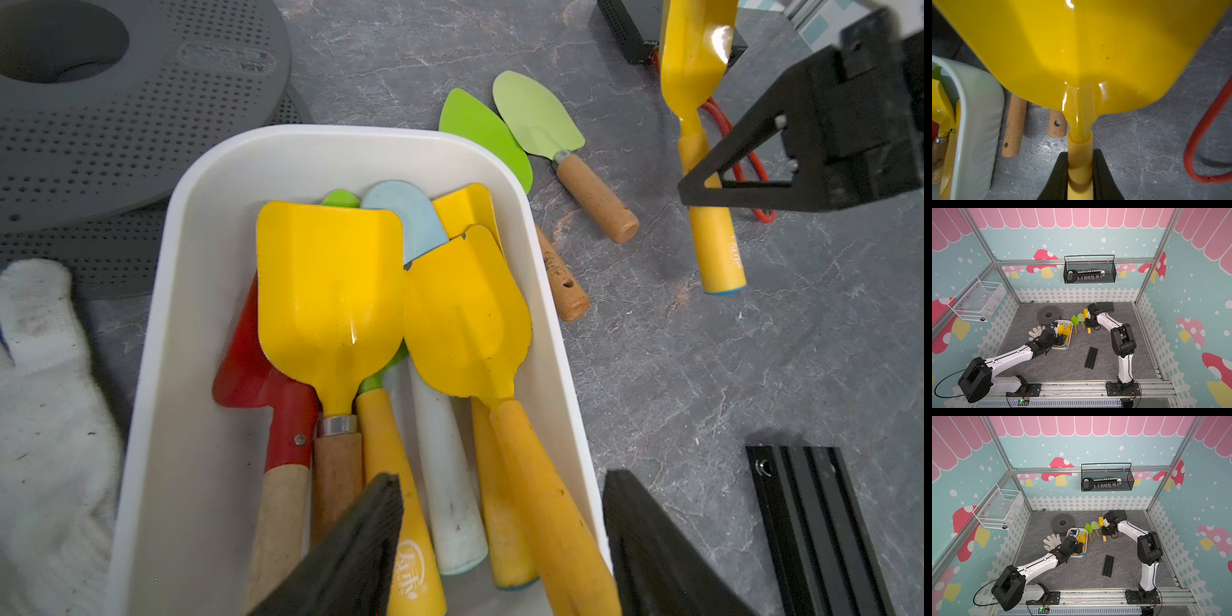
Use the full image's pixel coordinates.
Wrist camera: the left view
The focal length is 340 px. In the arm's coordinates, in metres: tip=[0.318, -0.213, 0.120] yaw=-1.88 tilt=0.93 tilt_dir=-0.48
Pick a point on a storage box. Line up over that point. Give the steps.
Storage box: pixel (342, 139)
Where the gripper would land: (457, 483)
Gap right in the image ≈ -0.074 m
Gap up in the image ≈ 0.149 m
Image right, in the arm's axes = (cos(yaw), sin(yaw)) = (cos(-1.88), sin(-1.88)) = (-0.304, -0.953)
Image up, in the arm's axes = (-sin(yaw), cos(yaw)) = (0.953, -0.304)
Move = gap right × image right + gap up × image up = -0.074 × (-0.304, -0.953) + 0.149 × (0.953, -0.304) = (0.164, 0.025) m
Goal = tip + move = (0.318, -0.213) + (0.164, 0.025) = (0.482, -0.188) m
Distance to move = √(0.164² + 0.025²) = 0.166 m
Already lined up (within 0.02 m)? 0.166 ≥ 0.02, so no
